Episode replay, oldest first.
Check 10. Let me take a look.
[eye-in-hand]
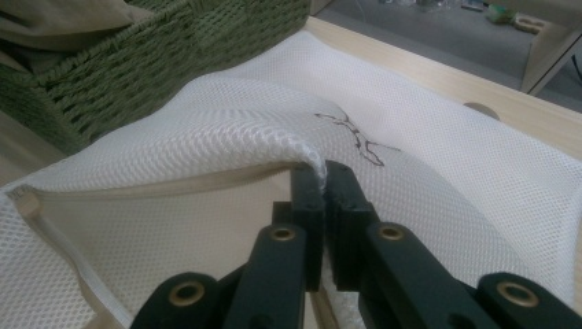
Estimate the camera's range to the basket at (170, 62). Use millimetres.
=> 273
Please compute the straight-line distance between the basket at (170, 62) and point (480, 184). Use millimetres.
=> 324
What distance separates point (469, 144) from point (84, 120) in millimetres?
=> 372
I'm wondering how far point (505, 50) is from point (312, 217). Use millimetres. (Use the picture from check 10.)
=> 1942
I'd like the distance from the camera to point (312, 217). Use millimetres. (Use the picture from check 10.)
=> 77
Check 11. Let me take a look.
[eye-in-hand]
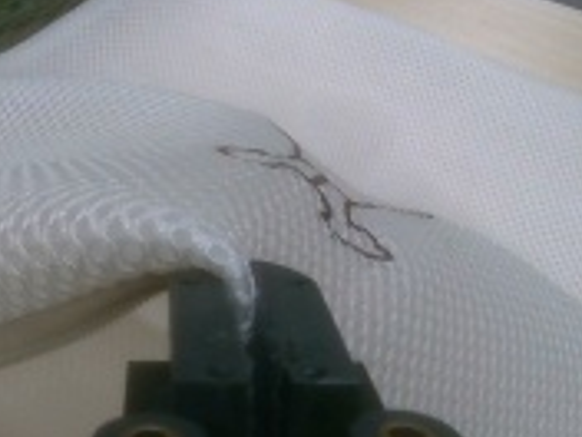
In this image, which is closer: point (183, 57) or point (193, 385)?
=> point (193, 385)
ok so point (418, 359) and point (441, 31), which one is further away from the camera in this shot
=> point (441, 31)
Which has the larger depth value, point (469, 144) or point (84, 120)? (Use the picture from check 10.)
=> point (469, 144)
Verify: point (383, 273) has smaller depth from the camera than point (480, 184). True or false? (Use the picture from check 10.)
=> True.
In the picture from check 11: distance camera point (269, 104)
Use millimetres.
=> 364
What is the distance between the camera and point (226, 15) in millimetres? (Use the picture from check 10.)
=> 306
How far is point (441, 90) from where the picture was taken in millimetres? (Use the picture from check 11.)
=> 380
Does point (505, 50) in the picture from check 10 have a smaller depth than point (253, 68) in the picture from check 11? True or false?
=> False.
